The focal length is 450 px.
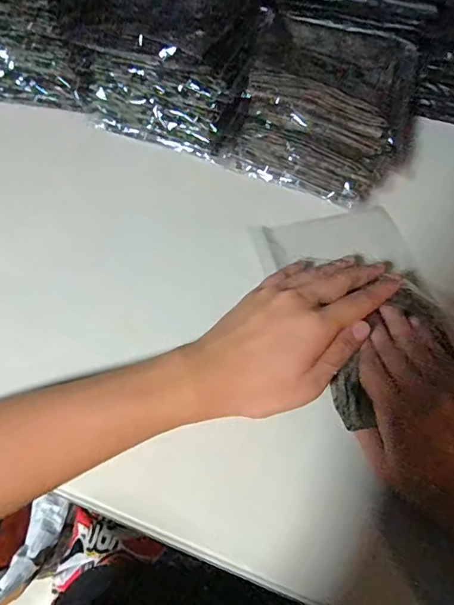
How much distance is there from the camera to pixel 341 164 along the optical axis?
0.391 metres

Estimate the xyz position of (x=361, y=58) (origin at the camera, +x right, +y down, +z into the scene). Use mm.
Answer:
(120, -218, 398)

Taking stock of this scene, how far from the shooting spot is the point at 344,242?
426 mm

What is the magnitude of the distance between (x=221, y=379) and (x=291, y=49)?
0.296m

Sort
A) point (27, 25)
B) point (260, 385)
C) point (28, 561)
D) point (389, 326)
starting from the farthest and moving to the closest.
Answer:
point (28, 561), point (27, 25), point (389, 326), point (260, 385)

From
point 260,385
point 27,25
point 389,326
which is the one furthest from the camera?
point 27,25

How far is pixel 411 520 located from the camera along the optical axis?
0.318m

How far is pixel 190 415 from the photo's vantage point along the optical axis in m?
0.306

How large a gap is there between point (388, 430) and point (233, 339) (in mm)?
126

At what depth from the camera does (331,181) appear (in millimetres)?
402

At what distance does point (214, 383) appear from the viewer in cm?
30.3

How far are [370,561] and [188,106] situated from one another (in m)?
0.389

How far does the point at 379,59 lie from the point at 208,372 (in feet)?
1.041

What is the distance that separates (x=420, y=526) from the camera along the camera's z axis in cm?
31.6

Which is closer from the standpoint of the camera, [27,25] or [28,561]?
[27,25]

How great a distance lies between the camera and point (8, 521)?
82.3 centimetres

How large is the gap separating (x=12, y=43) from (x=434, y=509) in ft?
1.687

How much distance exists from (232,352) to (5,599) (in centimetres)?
48.6

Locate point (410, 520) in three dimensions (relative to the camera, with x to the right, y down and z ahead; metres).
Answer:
(0.131, 0.156, 0.319)

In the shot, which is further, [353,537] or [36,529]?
[36,529]

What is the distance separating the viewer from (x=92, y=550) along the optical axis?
1.568 feet

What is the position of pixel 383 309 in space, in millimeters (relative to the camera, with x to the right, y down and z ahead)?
(123, 5, 350)
